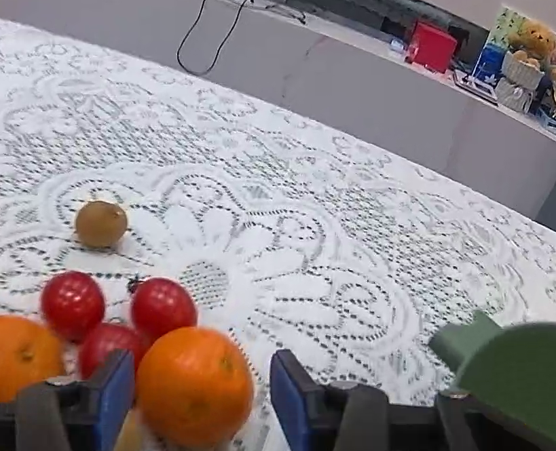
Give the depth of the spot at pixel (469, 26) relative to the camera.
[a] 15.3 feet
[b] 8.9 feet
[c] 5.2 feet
[c]
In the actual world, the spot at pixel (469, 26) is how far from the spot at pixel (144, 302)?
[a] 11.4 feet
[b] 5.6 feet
[b]
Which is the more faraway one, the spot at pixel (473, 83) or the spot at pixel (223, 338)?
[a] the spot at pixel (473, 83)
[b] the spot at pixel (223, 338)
[a]
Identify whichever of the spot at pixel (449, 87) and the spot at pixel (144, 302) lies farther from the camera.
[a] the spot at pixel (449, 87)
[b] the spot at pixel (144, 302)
[a]
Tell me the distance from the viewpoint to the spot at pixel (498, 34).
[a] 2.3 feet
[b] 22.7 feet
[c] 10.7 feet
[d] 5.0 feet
[d]
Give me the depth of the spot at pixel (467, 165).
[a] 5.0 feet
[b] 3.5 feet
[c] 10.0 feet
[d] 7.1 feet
[a]
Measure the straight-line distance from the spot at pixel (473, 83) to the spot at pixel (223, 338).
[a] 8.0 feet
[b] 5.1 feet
[b]
